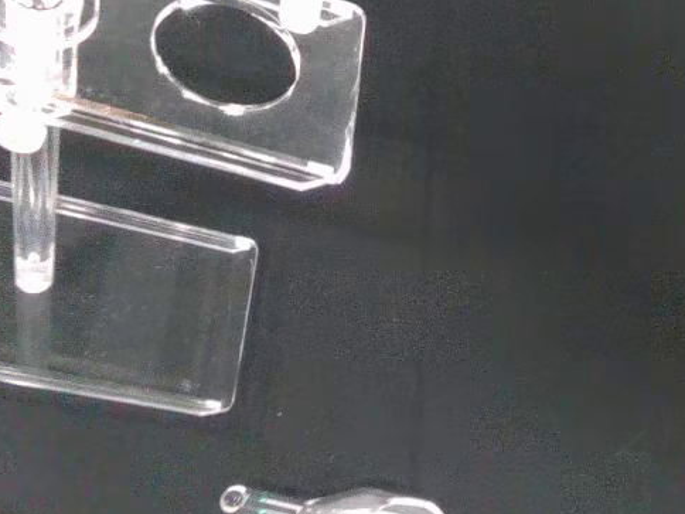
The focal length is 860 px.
what depth is the point at (613, 7) at
(in mm) Roughly is fine. 655 millimeters
what depth is the point at (493, 264) at
(in mm) Roughly is fine. 498 millimeters
what depth is the point at (149, 118) at
(in mm) Roughly is fine. 248 millimeters
